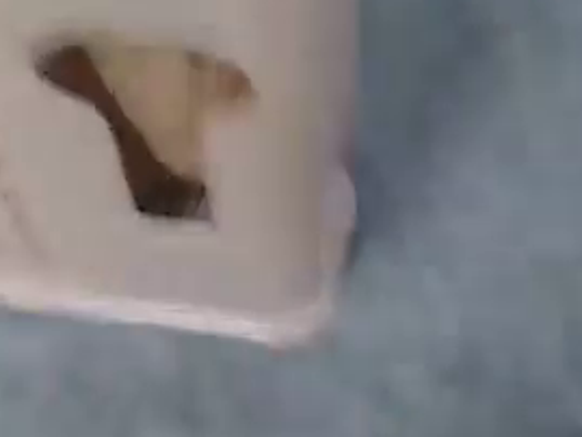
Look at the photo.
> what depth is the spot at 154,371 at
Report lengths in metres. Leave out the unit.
0.289
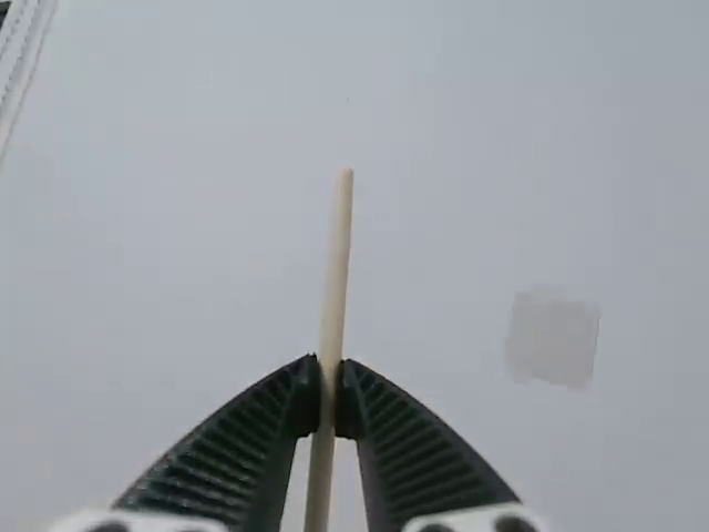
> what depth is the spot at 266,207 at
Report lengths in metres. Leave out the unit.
0.380
